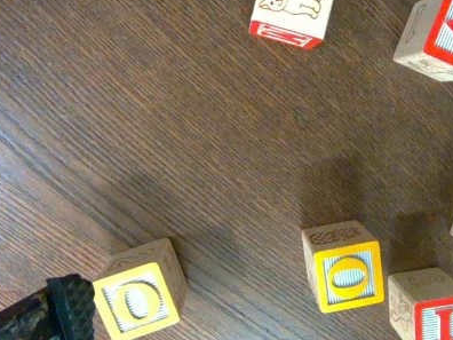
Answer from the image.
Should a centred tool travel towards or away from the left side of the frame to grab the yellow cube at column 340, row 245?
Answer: Away from
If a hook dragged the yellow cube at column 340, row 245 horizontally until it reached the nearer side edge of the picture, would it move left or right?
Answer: Right
